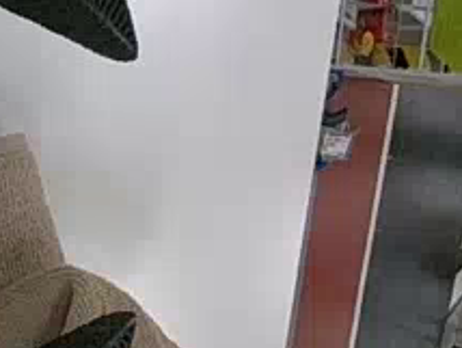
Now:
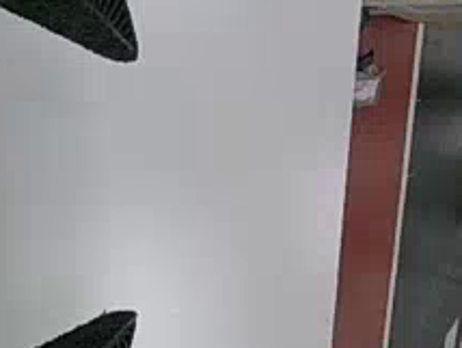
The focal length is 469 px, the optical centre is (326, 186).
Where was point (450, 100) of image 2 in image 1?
[420, 159]
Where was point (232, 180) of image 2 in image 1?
[175, 264]
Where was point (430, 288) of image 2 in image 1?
[391, 344]
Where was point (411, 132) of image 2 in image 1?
[380, 188]
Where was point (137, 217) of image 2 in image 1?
hidden
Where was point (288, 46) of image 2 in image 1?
[246, 131]
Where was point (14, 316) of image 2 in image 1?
out of view
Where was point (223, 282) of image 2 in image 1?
out of view
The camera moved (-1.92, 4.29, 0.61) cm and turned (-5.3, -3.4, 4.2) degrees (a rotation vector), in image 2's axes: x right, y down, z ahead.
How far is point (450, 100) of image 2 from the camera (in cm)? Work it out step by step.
In image 1: (420, 159)
Lens distortion: small
Without the rotation = (420, 159) rotated by (5.3, 3.4, -4.2) degrees = (447, 106)
Shift in y = 106 - 100 = 6 px, too small to triangulate
Depth by eye ≈ 383.6 cm
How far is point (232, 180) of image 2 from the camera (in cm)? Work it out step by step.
In image 1: (175, 264)
Lens distortion: small
Without the rotation = (175, 264) rotated by (5.3, 3.4, -4.2) degrees = (211, 229)
Shift in y = 229 - 180 = 49 px
Pixels from centre = 229 - 186 = 43 px
Depth = (focal length × move down - pixels from centre × move ahead) / shift = (469 × 4.29 - 43 × 0.61) / 49 = (2012.01 - 26.23) / 49 = 1985.78 / 49 = 40.5 cm
